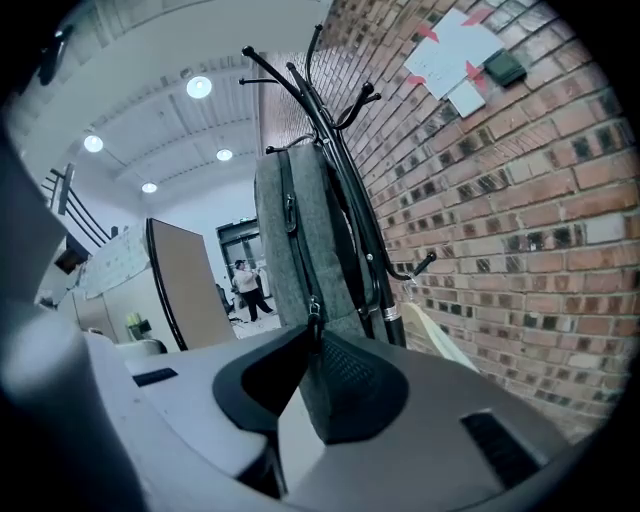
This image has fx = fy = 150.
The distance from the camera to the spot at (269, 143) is 256.2 cm.
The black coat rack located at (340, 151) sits 26.6 cm from the camera.
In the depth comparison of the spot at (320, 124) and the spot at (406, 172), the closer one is the spot at (320, 124).
